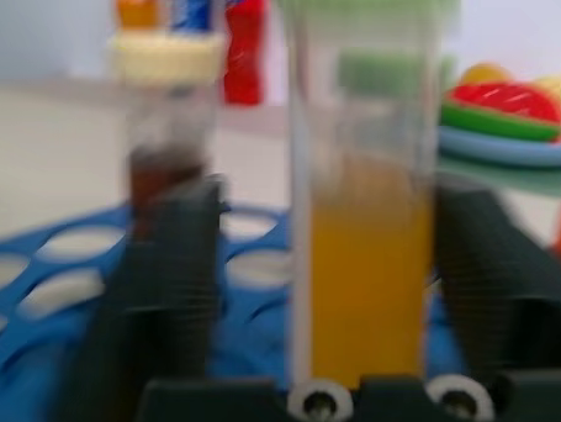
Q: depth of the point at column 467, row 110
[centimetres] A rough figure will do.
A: About 43 cm.
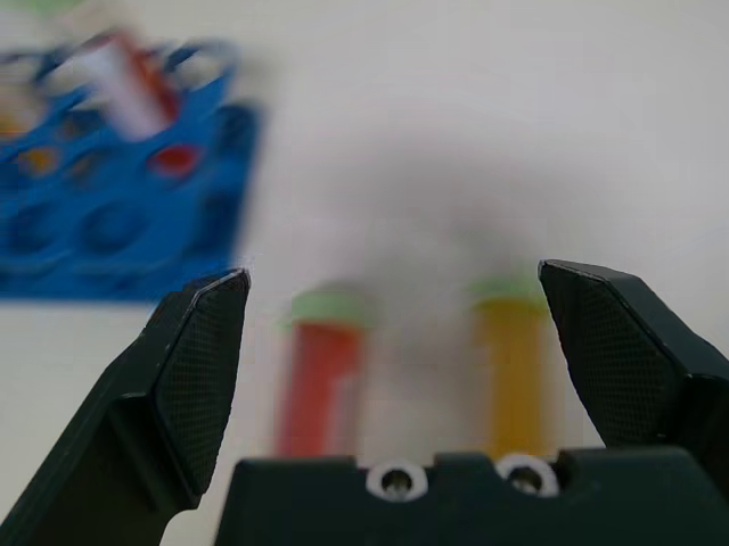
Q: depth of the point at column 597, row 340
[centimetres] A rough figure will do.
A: About 8 cm.
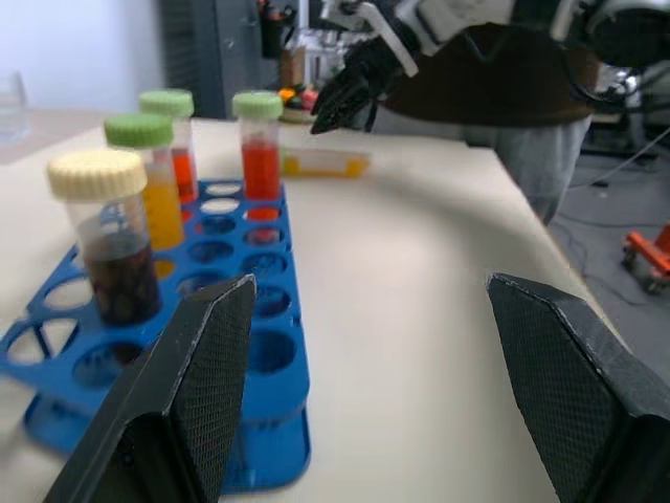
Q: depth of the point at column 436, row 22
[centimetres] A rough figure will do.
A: About 40 cm.
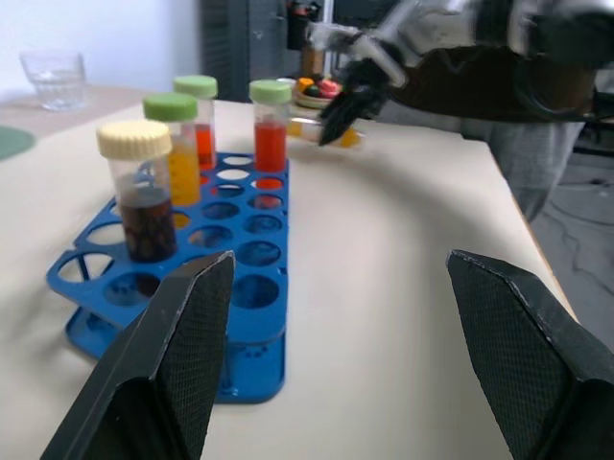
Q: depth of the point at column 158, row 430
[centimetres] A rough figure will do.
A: About 6 cm.
